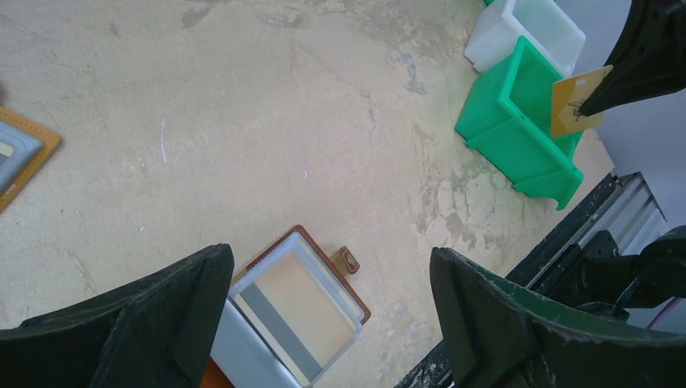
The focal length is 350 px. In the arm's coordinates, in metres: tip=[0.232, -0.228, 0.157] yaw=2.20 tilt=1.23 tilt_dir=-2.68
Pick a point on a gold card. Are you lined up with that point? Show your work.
Gold card: at (573, 89)
Where the gripper would land if it went straight down: (260, 282)
Gap right in the image ≈ 0.287 m
Gap up in the image ≈ 0.204 m
Image right, in the arm's axes = (cos(yaw), sin(yaw)) = (cos(2.20), sin(2.20)) = (-0.589, 0.808)
Image up, in the arm's axes = (-sin(yaw), cos(yaw)) = (-0.808, -0.589)
Move = gap right * image right + gap up * image up = 0.287 * (-0.589, 0.808) + 0.204 * (-0.808, -0.589) = (-0.334, 0.112) m
New position = tip + move = (0.232, -0.228) + (-0.334, 0.112) = (-0.102, -0.116) m
Length of the move = sqrt((-0.334)^2 + 0.112^2) = 0.352 m
Lined up (within 0.02 m)? 0.352 >= 0.02, so no
